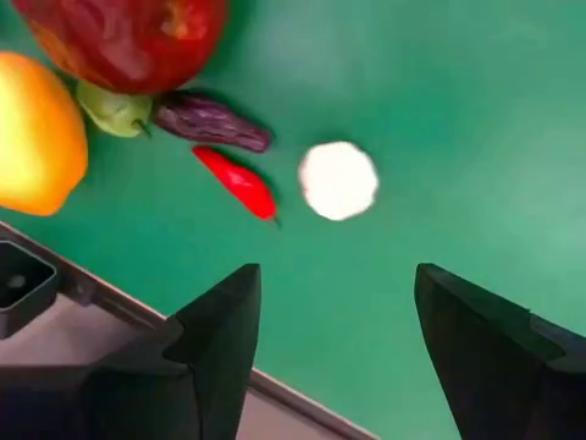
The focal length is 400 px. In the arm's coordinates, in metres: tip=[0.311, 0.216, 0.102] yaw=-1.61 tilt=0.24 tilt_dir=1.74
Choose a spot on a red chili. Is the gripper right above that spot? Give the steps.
Red chili: at (241, 181)
Where the gripper would land: (378, 184)
Gap right in the image ~ -0.068 m
Gap up in the image ~ -0.003 m
Image right, in the arm's axes = (cos(yaw), sin(yaw)) = (cos(-1.61), sin(-1.61)) = (-0.039, -0.999)
Image up, in the arm's axes = (-sin(yaw), cos(yaw)) = (0.999, -0.039)
Move = gap right * image right + gap up * image up = -0.068 * (-0.039, -0.999) + (-0.003) * (0.999, -0.039) = (0.000, 0.068) m
Target = tip + move = (0.311, 0.216) + (0.000, 0.068) = (0.311, 0.284) m
Length of the move = sqrt(0.000**2 + 0.068**2) = 0.068 m
Lined up (within 0.02 m)? 0.068 >= 0.02, so no
